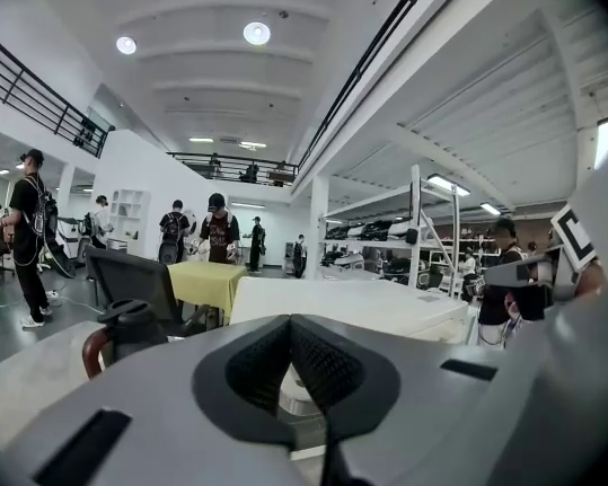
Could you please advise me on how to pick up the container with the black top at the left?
Grip it firmly by its curved brown handle and keep it upright in case there is liquid inside.
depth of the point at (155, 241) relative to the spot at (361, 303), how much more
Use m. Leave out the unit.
2.70
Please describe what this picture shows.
A wide-angle gripper view shows a bright, high-ceilinged workspace with several people wearing dark clothes, tables, a mesh-backed chair and loaded storage shelves.
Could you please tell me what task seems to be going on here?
A gripper is positioned near a black-topped container with a brown handle, perhaps to handle it, but the exact task isn't clear.
